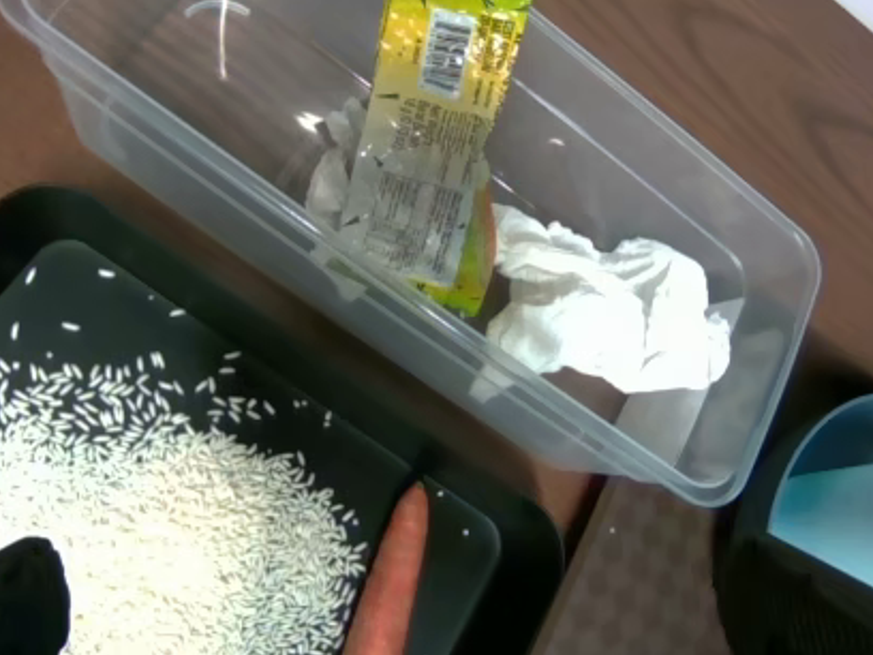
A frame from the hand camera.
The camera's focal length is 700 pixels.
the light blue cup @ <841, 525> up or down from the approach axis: down
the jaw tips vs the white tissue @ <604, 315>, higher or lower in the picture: lower
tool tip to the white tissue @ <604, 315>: 23 cm
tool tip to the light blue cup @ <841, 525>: 31 cm
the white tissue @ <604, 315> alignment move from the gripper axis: 10 cm right; 6 cm down
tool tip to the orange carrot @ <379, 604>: 21 cm
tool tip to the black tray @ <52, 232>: 25 cm
